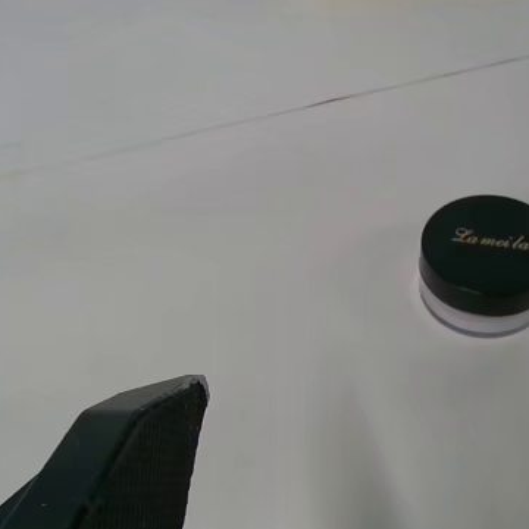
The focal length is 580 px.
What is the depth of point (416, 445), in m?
0.198
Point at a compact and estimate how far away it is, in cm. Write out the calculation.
Location: (491, 249)
Endpoints: (463, 333), (507, 199)
Size in the image = sqrt((507 - 463)**2 + (333 - 199)**2) = 141 px
Real size ~ 5.5 cm
Distance = focal length * real size / size in the image = 580 * 5.5 / 141 = 22.6 cm
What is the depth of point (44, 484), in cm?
6.3
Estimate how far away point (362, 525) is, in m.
0.184
